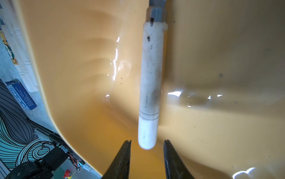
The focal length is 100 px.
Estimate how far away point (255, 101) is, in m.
0.080
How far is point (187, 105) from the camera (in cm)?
10.6
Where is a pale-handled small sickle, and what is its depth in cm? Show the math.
Pixel: (150, 86)
Opposite edges: (141, 73), (161, 75)
Apparent span = sqrt((161 - 141)**2 + (75 - 73)**2) = 20 px
Physical span ~ 1.9 cm
Depth = focal length * physical span / apparent span = 100 * 1.9 / 20 = 9.5 cm
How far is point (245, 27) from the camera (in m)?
0.066
